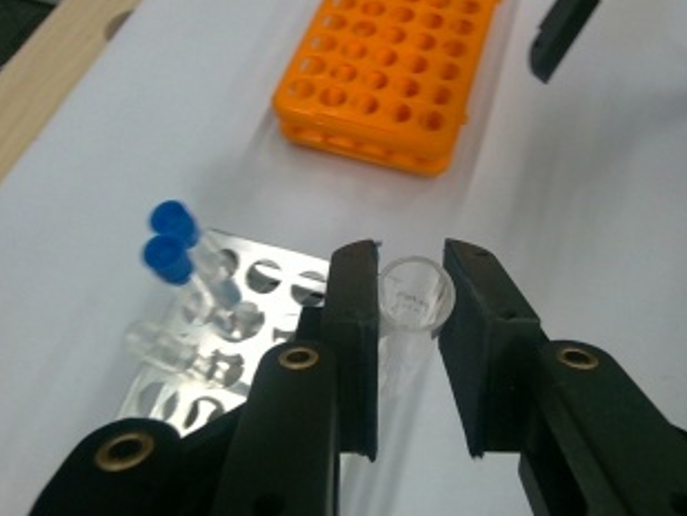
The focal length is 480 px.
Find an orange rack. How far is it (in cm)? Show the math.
Position in the image: (376, 85)
Edges: (304, 37), (472, 83)
Size in the image = sqrt((472 - 304)^2 + (83 - 37)^2) = 174 px
Real size: about 12.2 cm
Depth = focal length * real size / size in the image = 480 * 12.2 / 174 = 33.7 cm
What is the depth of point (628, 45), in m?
0.40
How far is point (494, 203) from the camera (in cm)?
33.8
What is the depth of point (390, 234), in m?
0.33
